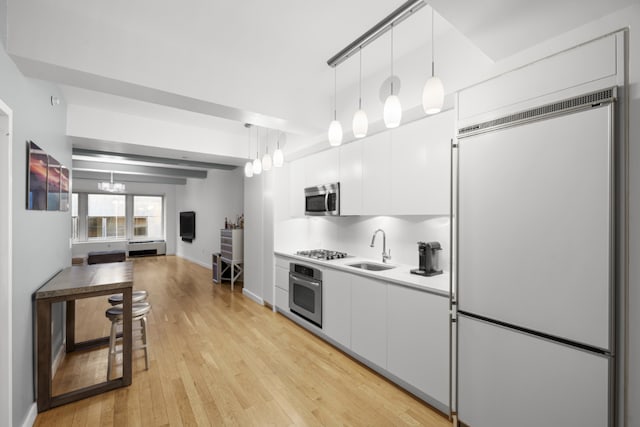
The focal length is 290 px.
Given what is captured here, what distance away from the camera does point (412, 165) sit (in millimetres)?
2568

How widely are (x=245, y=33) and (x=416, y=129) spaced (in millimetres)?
1579

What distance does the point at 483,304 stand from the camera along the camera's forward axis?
1.75m

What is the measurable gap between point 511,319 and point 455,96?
4.72 feet

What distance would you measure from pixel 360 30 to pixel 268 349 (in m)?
3.14

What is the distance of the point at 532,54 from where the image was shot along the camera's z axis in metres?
1.54

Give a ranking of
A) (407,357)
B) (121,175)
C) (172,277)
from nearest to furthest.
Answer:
(407,357)
(172,277)
(121,175)

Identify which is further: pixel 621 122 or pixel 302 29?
pixel 302 29

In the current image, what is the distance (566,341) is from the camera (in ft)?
4.69

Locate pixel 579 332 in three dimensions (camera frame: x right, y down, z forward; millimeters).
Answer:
(1247, 572, 1379)

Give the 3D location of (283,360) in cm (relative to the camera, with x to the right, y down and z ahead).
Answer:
(-37, 149, 292)

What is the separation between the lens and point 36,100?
2195 millimetres

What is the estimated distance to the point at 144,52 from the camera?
7.08 feet

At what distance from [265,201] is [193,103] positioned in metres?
2.25

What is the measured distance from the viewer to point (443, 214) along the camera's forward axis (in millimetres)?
2336

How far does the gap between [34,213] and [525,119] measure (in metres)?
3.30

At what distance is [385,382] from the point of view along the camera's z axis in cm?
251

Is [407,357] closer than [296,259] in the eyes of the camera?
Yes

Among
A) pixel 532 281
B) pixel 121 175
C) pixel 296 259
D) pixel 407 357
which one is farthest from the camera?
pixel 121 175

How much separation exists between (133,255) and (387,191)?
407 inches

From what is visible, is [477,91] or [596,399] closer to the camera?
[596,399]

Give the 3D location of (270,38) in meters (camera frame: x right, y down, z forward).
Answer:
(-0.38, -1.33, 2.19)

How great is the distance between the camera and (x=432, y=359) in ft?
6.95
